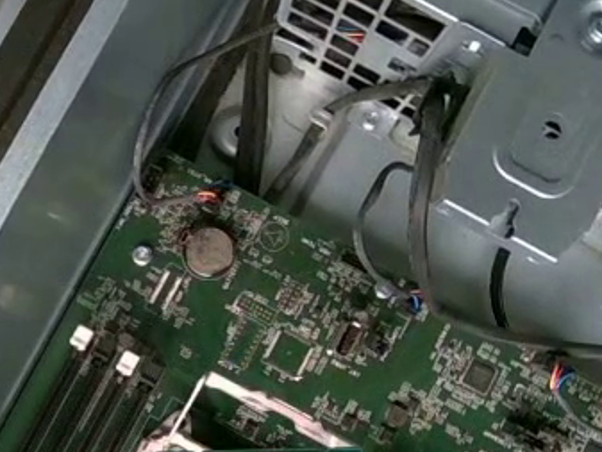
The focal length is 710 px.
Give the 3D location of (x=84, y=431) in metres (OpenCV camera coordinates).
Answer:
(-0.087, 0.083, 0.273)

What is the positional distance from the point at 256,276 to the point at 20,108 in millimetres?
161

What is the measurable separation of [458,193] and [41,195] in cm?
12.2

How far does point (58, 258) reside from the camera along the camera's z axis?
237mm

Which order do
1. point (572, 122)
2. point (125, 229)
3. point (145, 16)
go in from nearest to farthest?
point (145, 16) → point (572, 122) → point (125, 229)

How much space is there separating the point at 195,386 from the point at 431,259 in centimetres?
11.4

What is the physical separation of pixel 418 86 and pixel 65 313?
163 millimetres

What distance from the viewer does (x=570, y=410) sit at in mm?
286

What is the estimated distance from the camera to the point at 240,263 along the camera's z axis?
29.2 centimetres

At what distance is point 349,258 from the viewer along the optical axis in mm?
298

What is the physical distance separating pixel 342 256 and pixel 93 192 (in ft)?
0.353

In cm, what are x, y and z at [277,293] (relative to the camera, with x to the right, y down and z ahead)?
(-1.0, 2.8, 29.3)

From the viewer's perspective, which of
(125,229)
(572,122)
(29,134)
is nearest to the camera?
(29,134)

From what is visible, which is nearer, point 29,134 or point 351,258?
point 29,134

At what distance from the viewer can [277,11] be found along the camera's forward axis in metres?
0.283

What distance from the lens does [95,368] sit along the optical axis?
10.88 inches

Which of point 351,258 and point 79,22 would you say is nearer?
point 79,22

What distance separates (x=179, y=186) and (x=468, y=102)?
122mm

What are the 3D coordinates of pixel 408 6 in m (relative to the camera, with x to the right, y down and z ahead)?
(0.034, -0.070, 0.239)

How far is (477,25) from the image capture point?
0.233m

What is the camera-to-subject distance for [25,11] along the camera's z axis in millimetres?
146

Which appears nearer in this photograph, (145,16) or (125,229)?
(145,16)

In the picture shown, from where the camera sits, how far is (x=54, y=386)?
0.897 feet
